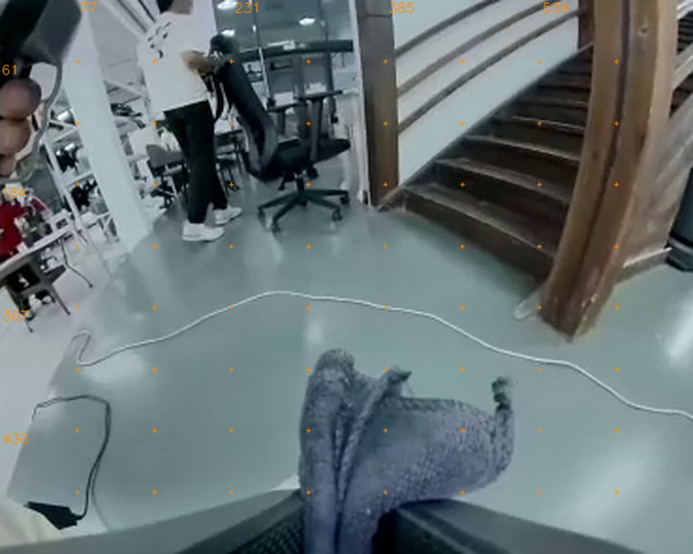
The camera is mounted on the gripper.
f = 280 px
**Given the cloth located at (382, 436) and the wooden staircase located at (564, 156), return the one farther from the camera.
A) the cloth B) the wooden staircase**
B

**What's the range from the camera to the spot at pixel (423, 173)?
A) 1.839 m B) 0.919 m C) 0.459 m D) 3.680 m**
A

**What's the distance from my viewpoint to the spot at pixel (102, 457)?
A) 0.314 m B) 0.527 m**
B

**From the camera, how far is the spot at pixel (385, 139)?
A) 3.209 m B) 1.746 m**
B

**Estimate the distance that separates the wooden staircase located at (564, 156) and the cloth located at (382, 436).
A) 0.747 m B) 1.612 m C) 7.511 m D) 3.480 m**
B

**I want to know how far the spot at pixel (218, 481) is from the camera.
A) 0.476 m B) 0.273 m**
A

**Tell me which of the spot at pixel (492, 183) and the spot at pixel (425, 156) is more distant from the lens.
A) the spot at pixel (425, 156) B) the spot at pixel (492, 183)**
A

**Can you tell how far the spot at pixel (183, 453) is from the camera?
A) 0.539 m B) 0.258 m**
A

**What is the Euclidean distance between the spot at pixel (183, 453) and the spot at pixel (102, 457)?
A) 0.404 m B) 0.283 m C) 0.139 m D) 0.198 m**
B

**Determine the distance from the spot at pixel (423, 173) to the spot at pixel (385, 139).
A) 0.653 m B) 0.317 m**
B

